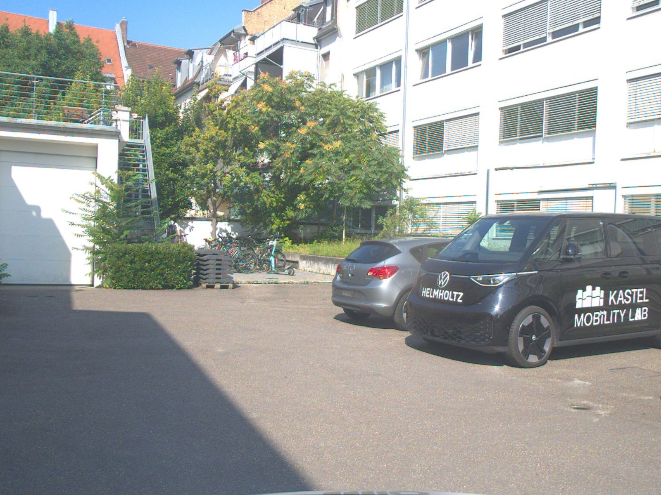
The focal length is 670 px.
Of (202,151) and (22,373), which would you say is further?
(202,151)

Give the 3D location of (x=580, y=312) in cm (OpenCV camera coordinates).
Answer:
(319, 79, 847)

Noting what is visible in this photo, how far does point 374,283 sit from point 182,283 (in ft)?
24.7

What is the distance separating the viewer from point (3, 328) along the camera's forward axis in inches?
368

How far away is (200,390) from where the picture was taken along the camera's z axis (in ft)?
20.8

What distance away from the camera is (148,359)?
7.49 meters

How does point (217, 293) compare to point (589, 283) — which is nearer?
point (589, 283)

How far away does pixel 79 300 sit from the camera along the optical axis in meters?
13.5

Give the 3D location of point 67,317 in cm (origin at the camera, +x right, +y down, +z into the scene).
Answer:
(-419, 107, 1069)

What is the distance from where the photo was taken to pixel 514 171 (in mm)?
22406

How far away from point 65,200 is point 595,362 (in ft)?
47.7

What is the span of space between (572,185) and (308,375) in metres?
15.4

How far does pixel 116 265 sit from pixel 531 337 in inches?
436

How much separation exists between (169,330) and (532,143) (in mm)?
15718

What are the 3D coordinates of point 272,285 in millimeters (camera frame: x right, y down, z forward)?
(-1619, 1020, 18735)

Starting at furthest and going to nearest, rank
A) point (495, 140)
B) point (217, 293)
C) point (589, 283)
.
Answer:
point (495, 140) > point (217, 293) > point (589, 283)

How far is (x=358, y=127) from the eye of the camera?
1054 inches

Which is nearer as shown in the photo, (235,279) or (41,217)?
(41,217)

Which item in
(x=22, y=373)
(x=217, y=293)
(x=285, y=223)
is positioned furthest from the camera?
(x=285, y=223)

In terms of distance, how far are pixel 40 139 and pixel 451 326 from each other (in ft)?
42.8

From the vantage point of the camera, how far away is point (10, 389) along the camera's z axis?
19.5 ft

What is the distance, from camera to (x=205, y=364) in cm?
744

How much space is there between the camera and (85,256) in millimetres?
18353
